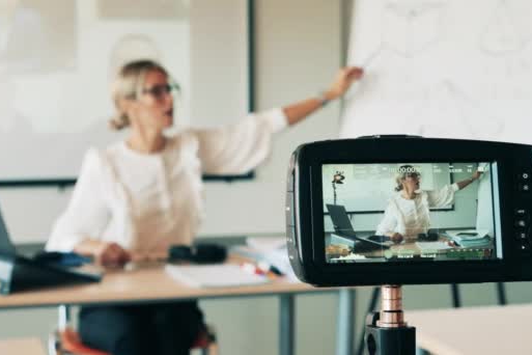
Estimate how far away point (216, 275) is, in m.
2.312
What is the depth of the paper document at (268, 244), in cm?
264.2
